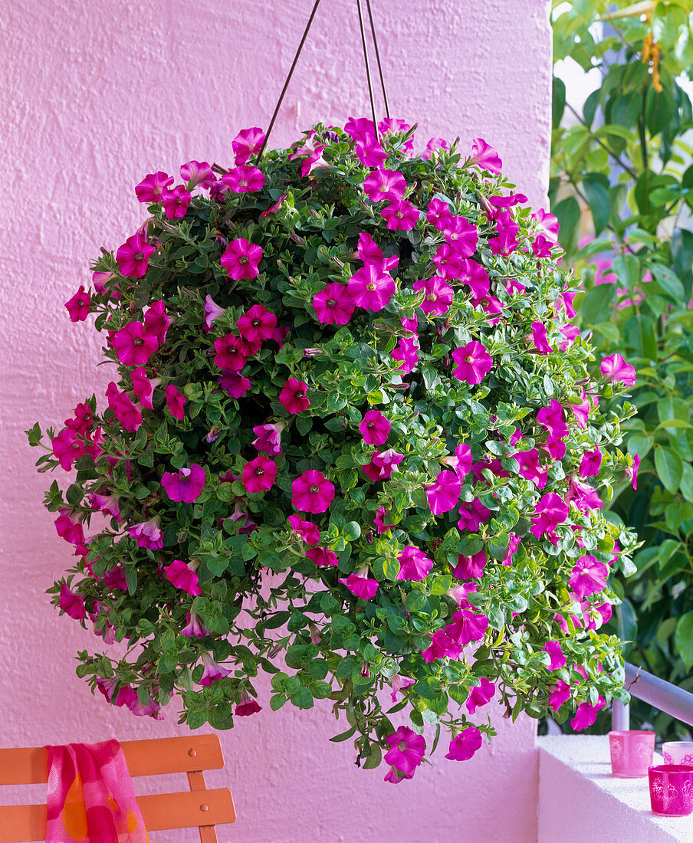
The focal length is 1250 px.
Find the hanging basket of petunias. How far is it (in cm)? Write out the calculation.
Pixel: (343, 453)
Edge pixels: (256, 129), (413, 772)
Size in the image = sqrt((413 - 256)^2 + (772 - 129)^2) = 662 px
Physical size ≈ 68.0 cm
Distance from the camera = focal length * physical size / size in the image = 1250 * 68.0 / 662 = 128.4 cm
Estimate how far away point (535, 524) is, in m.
1.303
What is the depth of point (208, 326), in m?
1.261
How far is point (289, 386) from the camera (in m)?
1.216
